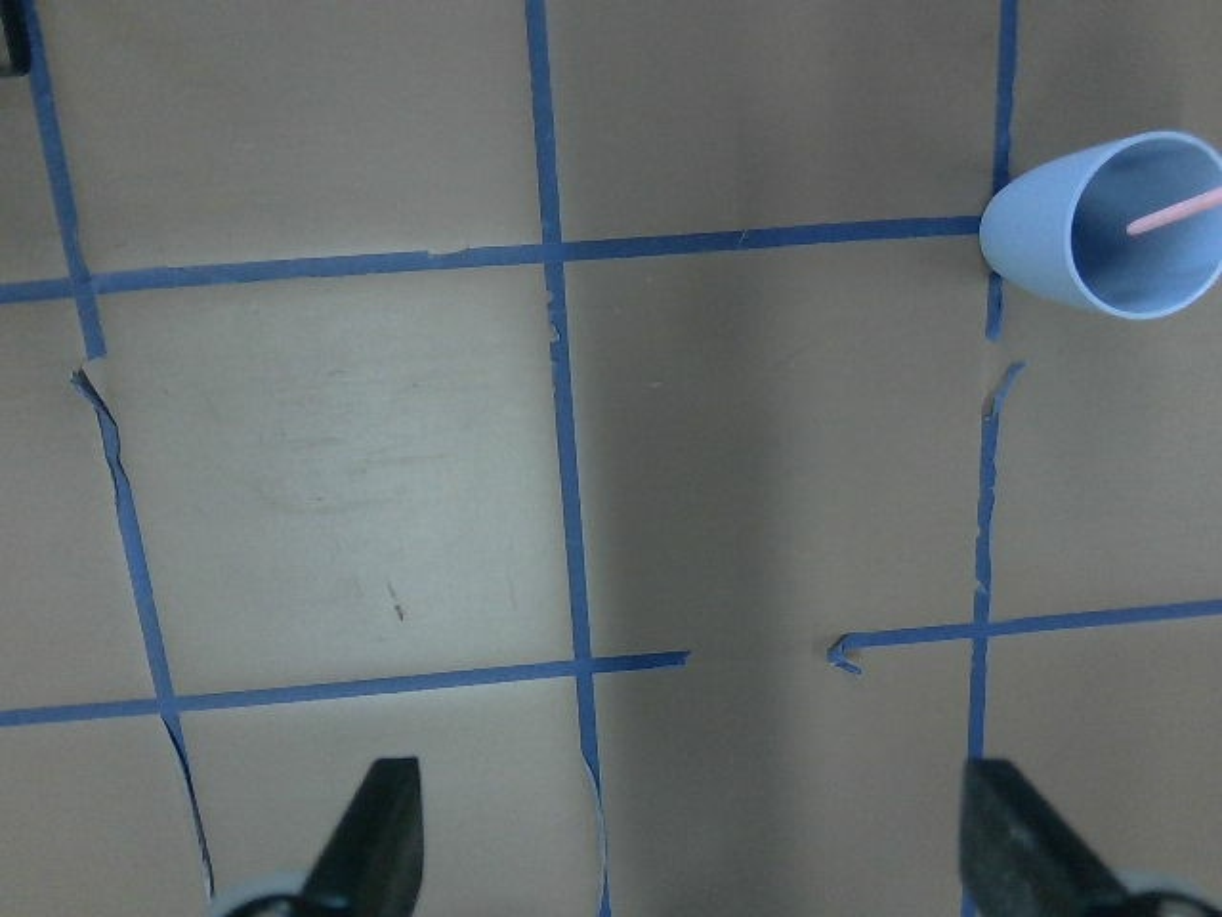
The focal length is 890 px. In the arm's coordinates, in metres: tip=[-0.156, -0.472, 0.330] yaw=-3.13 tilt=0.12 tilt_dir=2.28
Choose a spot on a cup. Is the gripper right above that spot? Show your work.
Cup: pixel (1054, 237)
Where the gripper would land: (595, 444)
Gap right in the image ≈ 0.198 m
Gap up in the image ≈ 0.103 m
Image right, in the arm's axes = (cos(yaw), sin(yaw)) = (cos(-3.13), sin(-3.13)) = (-1.000, -0.012)
Image up, in the arm's axes = (-sin(yaw), cos(yaw)) = (0.012, -1.000)
Move = gap right × image right + gap up × image up = 0.198 × (-1.000, -0.012) + 0.103 × (0.012, -1.000) = (-0.197, -0.105) m
Goal = tip + move = (-0.156, -0.472) + (-0.197, -0.105) = (-0.353, -0.577) m
Length of the move = √((-0.197)² + (-0.105)²) = 0.223 m
Lined up (within 0.02 m)? 0.223 ≥ 0.02, so no
